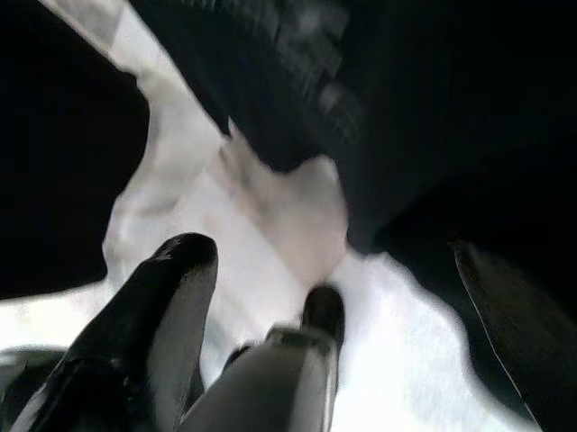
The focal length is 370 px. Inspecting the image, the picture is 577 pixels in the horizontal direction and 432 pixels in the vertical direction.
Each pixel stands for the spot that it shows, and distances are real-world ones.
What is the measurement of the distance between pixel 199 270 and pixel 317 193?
528 millimetres

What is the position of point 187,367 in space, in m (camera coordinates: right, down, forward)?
(-0.022, 0.034, 0.078)

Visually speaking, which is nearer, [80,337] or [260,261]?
[80,337]

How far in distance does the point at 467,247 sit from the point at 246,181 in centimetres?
58.3

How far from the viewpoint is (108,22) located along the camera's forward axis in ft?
2.623

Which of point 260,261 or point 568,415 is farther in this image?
point 260,261

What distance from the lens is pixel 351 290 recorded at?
59.0cm

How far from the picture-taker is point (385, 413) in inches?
22.59

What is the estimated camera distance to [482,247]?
0.095 m

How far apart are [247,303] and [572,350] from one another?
2.059ft

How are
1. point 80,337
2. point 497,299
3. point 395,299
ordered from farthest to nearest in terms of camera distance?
point 395,299 > point 497,299 > point 80,337

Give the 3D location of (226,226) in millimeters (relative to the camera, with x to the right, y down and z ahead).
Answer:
(-116, 30, 682)

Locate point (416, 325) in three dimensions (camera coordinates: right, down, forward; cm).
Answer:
(19.3, 17.3, 54.2)

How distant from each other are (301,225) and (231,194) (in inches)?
6.00

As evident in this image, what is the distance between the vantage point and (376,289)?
56.9 cm

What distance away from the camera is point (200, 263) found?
0.279ft

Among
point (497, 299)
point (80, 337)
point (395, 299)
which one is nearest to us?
point (80, 337)

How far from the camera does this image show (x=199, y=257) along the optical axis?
3.35 inches

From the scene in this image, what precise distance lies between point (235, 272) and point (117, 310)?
2.040ft

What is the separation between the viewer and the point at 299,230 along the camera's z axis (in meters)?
0.621

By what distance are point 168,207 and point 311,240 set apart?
310 mm

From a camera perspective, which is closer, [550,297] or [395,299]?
[550,297]

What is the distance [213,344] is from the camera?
26.90 inches
